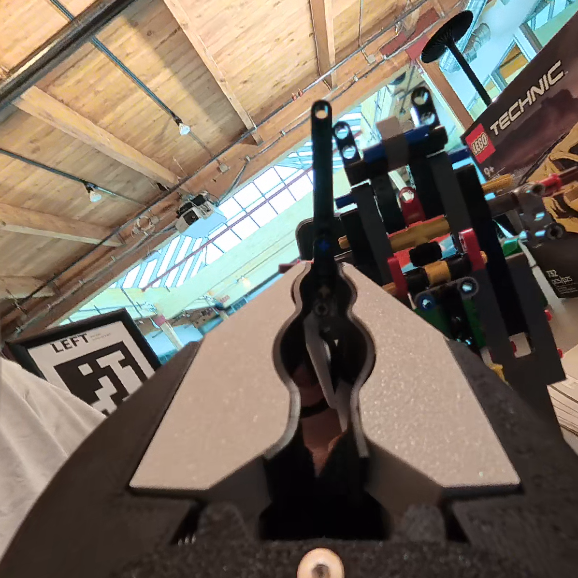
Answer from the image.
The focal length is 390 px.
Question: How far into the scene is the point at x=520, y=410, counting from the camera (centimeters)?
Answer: 7cm.

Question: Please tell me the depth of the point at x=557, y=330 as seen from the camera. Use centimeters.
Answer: 42cm.

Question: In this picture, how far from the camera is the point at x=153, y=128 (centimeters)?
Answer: 441cm.

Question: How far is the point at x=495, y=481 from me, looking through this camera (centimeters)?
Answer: 6cm.

